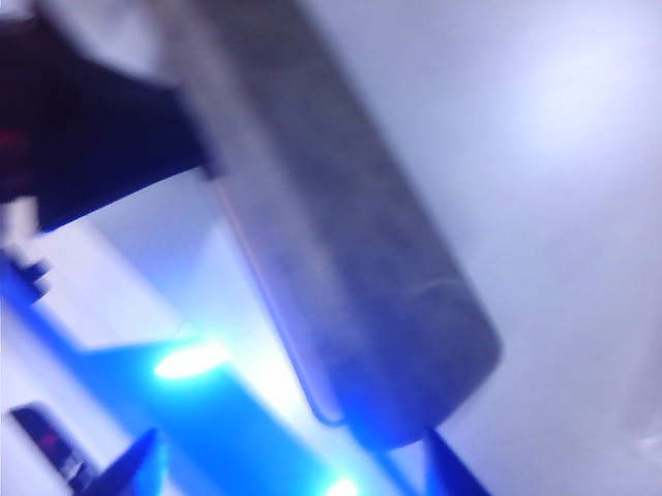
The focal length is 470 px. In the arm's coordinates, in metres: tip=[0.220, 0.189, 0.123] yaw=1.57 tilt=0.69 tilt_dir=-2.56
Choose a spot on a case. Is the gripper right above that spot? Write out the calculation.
Case: pixel (414, 342)
Spot straight below the gripper: (401, 356)
Offset right in the picture ~ 0.003 m
Offset up in the picture ~ 0.004 m
Picture right, in the arm's axes = (cos(yaw), sin(yaw)) = (cos(1.57), sin(1.57)) = (0.001, 1.000)
Picture up, in the arm's axes = (-sin(yaw), cos(yaw)) = (-1.000, 0.001)
Move = offset right * picture right + offset up * picture up = 0.003 * (0.001, 1.000) + 0.004 * (-1.000, 0.001) = (-0.004, 0.003) m
Goal = tip + move = (0.220, 0.189) + (-0.004, 0.003) = (0.216, 0.192) m
Length of the move = sqrt((-0.004)**2 + 0.003**2) = 0.005 m
Lined up (within 0.02 m)? 0.005 < 0.02, so yes
